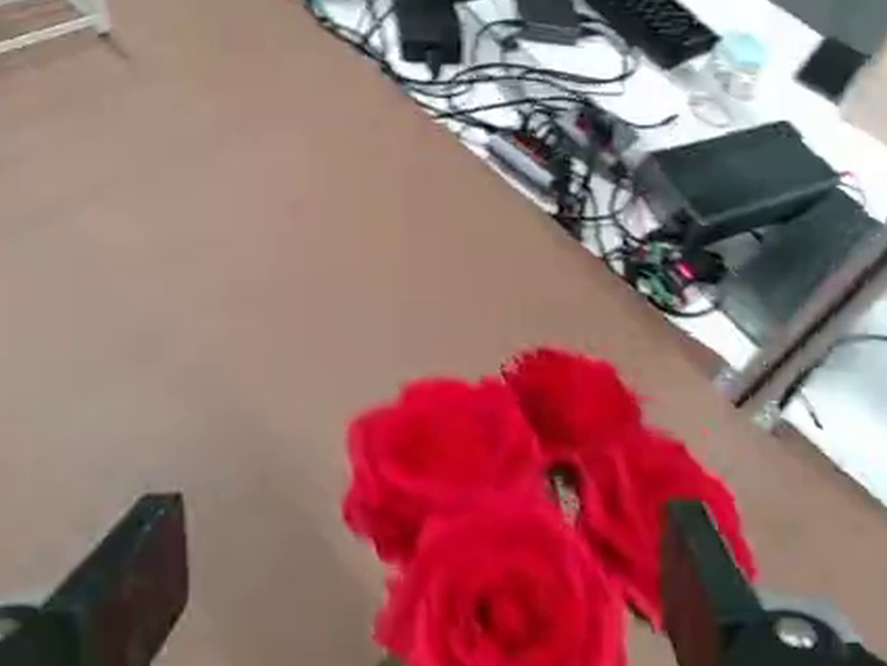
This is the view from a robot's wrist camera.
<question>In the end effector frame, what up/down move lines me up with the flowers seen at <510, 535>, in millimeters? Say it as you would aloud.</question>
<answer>eighty-five millimetres down</answer>
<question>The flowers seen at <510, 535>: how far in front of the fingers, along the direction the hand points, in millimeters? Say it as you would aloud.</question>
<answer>one hundred fifty-five millimetres</answer>
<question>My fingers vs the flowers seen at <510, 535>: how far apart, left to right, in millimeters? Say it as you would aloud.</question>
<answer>twenty-one millimetres right</answer>
